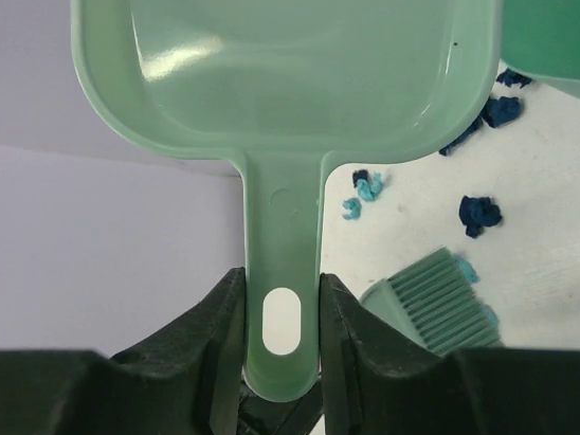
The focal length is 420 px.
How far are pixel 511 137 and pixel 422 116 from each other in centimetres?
42.0

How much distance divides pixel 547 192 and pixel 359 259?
31.3cm

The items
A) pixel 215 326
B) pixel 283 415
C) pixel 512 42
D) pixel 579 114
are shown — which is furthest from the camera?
pixel 579 114

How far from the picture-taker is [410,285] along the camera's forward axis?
1.193 ft

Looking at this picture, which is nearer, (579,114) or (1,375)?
(1,375)

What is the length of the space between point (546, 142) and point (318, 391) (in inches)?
14.67

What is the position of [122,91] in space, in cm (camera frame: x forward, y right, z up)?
(14.4, -5.8, 4.3)

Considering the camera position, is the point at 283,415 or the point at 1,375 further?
the point at 283,415

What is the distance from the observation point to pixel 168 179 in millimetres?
1020

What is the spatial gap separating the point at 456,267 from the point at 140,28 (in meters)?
0.315

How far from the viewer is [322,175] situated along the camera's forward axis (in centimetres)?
13.6

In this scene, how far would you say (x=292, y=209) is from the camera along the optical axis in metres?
0.136

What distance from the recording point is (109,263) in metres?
0.882

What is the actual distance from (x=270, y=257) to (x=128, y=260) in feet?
2.772

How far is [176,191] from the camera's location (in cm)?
102.2

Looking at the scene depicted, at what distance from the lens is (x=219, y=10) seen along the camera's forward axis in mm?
146

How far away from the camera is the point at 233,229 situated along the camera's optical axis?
3.540ft

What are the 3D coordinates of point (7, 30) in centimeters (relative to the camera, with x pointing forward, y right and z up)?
(57.9, -39.1, 26.0)

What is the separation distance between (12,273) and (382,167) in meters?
0.706

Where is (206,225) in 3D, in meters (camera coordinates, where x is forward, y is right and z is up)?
(1.039, -0.206, -0.022)

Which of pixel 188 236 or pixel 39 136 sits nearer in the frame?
pixel 39 136

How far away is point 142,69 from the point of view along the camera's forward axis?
149 millimetres

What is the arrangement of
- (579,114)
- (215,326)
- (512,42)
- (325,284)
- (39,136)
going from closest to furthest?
1. (215,326)
2. (325,284)
3. (512,42)
4. (579,114)
5. (39,136)
